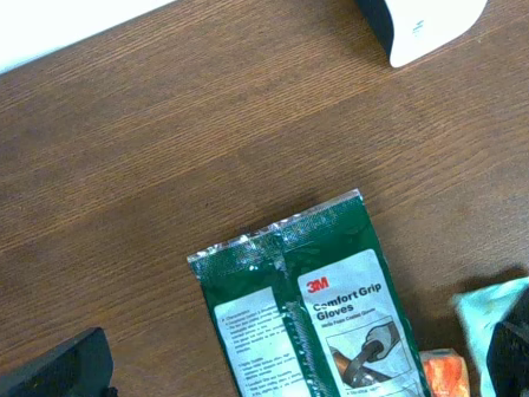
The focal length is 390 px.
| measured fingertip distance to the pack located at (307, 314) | 7 in |
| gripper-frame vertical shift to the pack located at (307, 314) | 5 in down |
